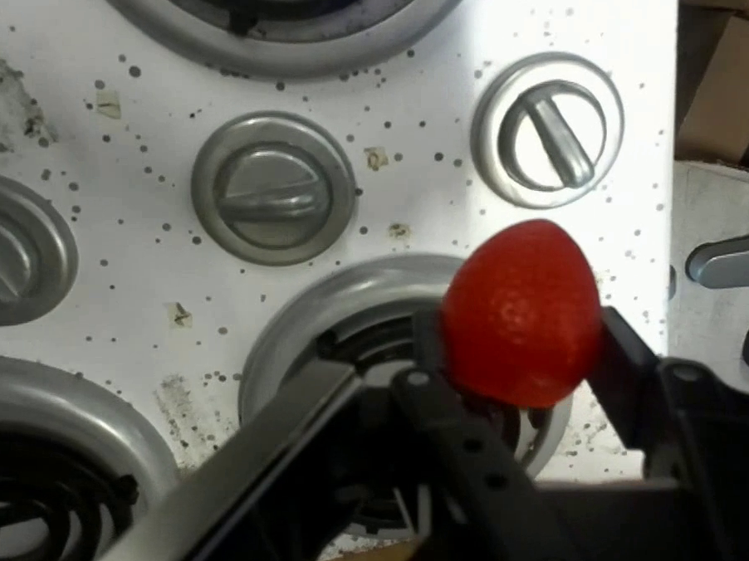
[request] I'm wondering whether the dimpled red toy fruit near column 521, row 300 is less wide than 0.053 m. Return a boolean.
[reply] True
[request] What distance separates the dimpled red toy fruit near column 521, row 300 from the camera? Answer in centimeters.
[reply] Looks like 15.1 cm.
